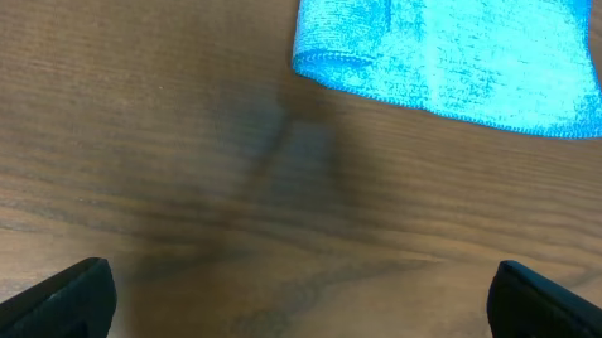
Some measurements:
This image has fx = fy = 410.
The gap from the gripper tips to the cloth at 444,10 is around 24.8 centimetres.
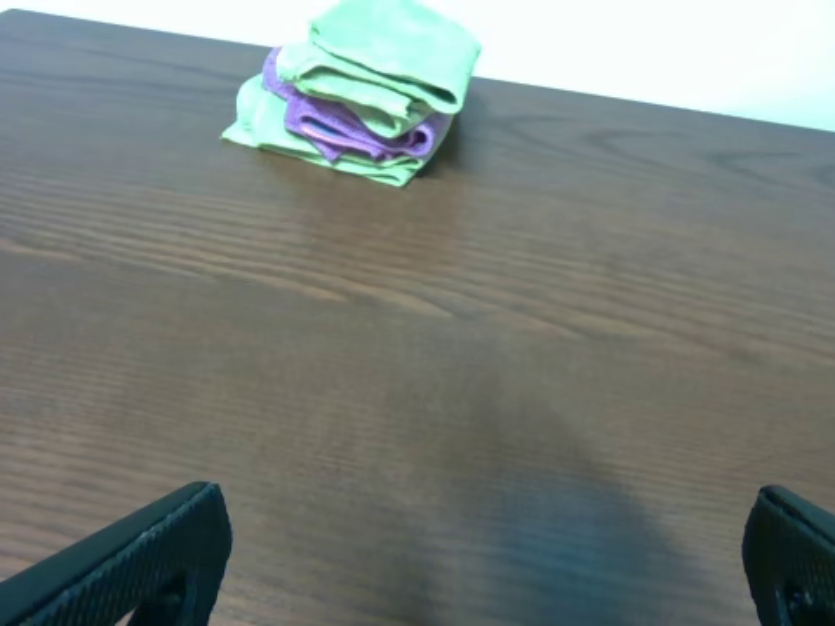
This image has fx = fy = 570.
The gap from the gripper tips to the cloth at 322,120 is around 34.9 centimetres.
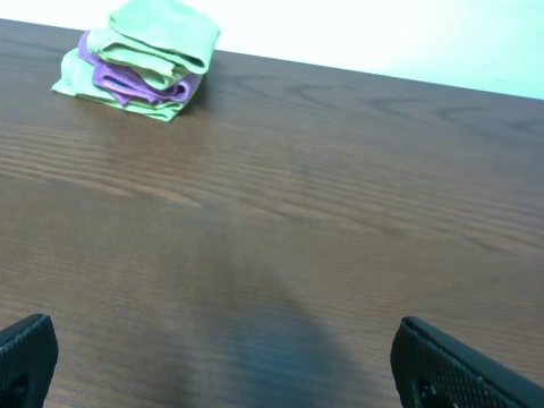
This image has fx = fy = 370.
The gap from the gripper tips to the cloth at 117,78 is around 35.0 centimetres.
